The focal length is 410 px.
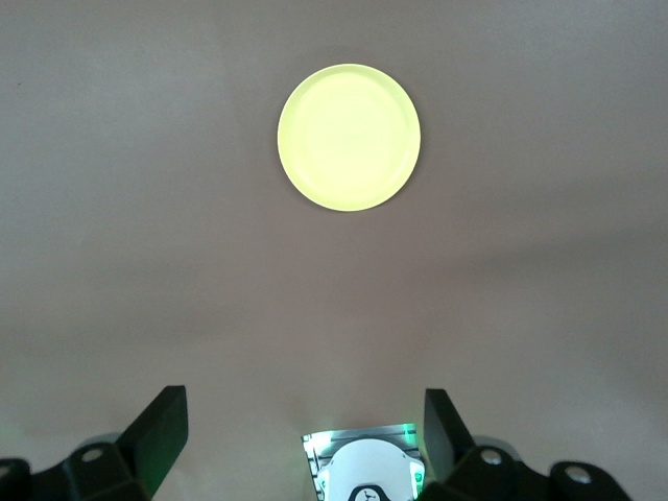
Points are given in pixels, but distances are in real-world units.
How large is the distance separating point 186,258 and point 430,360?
40.9 centimetres

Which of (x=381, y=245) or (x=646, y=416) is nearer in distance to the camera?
(x=381, y=245)

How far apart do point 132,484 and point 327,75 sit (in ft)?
1.631

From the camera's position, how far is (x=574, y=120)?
0.517 metres

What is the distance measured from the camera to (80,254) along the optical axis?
1.988ft

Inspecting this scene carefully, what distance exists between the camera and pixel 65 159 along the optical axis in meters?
0.562

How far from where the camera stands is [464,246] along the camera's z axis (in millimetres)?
577

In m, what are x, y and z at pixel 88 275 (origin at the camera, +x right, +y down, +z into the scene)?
(-0.382, 0.035, 0.617)

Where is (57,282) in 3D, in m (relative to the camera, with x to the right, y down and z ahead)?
(-0.434, 0.047, 0.623)

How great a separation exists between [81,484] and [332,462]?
0.669 metres

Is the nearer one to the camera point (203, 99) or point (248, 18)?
point (248, 18)

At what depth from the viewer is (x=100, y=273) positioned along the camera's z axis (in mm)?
615

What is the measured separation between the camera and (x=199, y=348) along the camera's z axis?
650 millimetres

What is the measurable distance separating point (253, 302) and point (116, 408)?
33.1 cm

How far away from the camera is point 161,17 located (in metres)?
0.500

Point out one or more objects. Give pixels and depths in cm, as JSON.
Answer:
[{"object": "yellow plate", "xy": [349, 136], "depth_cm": 53.4}]

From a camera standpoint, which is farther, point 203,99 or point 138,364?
point 138,364

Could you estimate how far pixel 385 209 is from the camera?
56.5cm
